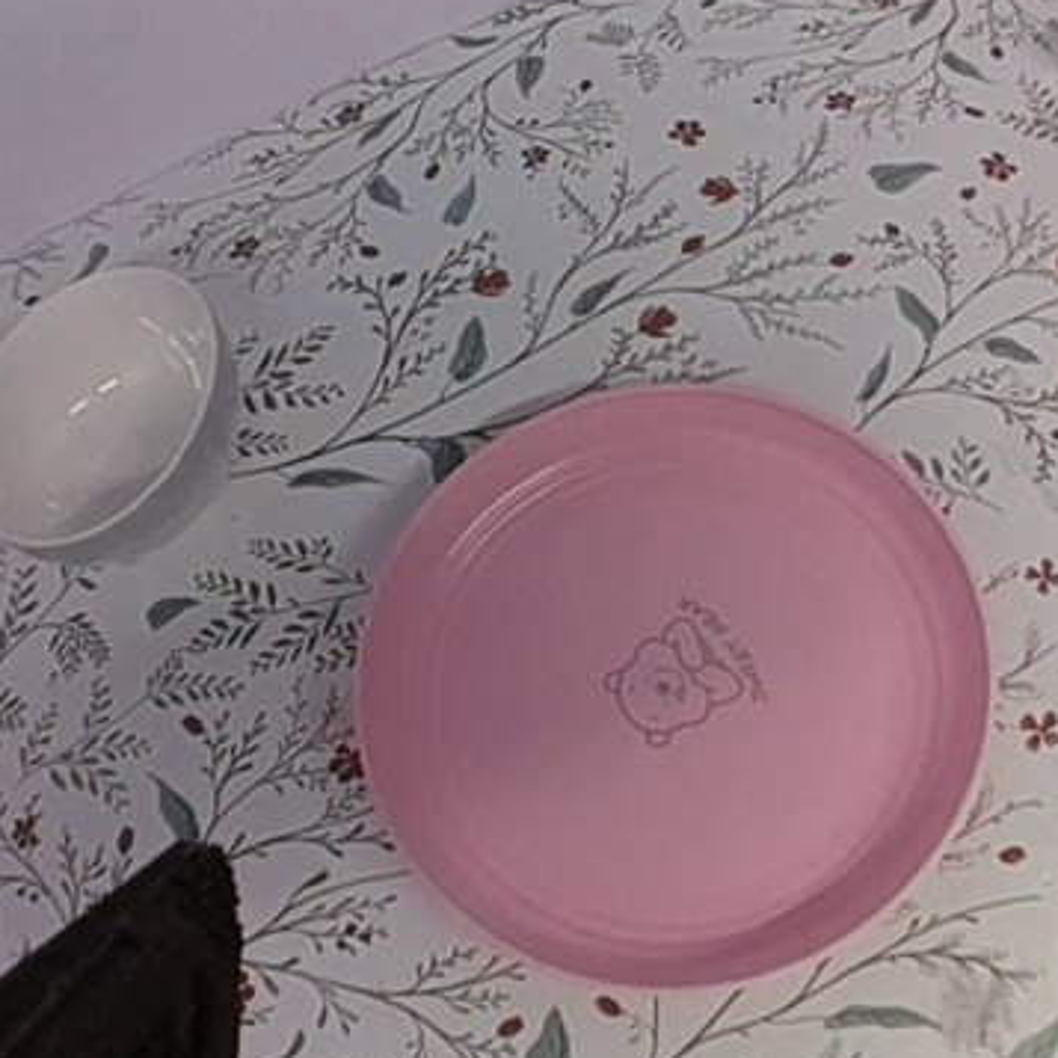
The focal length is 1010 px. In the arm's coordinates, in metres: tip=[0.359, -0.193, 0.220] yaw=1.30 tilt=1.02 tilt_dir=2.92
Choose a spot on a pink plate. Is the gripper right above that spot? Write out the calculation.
Pink plate: at (674, 650)
Where the gripper would land: (710, 952)
Offset right in the image: about -0.011 m
Offset up in the image: about 0.098 m
Image right, in the arm's axes = (cos(yaw), sin(yaw)) = (cos(1.30), sin(1.30)) = (0.267, 0.964)
Image up, in the arm's axes = (-sin(yaw), cos(yaw)) = (-0.964, 0.267)
Move = offset right * image right + offset up * image up = -0.011 * (0.267, 0.964) + 0.098 * (-0.964, 0.267) = (-0.097, 0.016) m
Target = tip + move = (0.359, -0.193) + (-0.097, 0.016) = (0.262, -0.177) m
Distance to move = sqrt((-0.097)^2 + 0.016^2) = 0.098 m
Lined up (within 0.02 m)? 0.098 >= 0.02, so no
